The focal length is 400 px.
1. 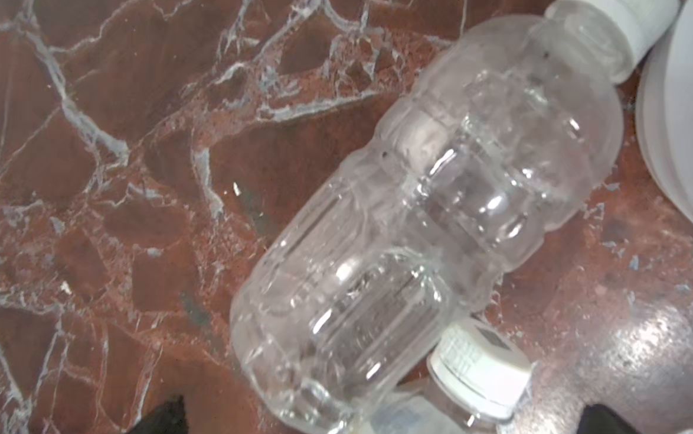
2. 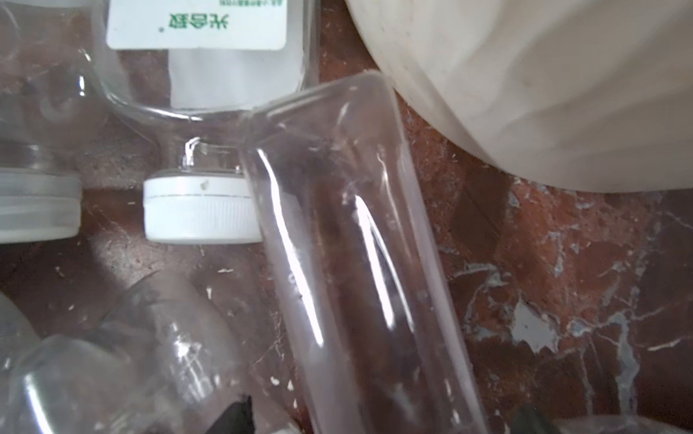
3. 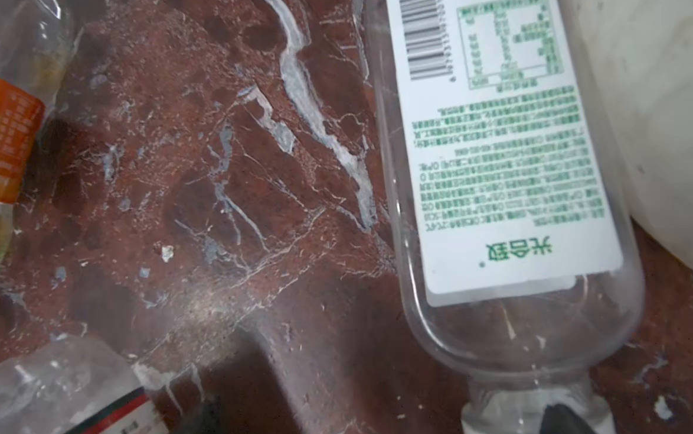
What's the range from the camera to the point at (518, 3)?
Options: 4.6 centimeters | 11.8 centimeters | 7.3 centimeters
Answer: 11.8 centimeters
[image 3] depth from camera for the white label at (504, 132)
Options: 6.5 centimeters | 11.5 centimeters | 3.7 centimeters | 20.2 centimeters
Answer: 11.5 centimeters
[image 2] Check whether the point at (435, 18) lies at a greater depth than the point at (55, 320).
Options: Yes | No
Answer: No
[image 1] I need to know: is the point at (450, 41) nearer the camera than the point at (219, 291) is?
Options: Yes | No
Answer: Yes
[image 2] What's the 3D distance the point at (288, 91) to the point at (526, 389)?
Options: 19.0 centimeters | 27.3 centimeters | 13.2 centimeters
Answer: 13.2 centimeters
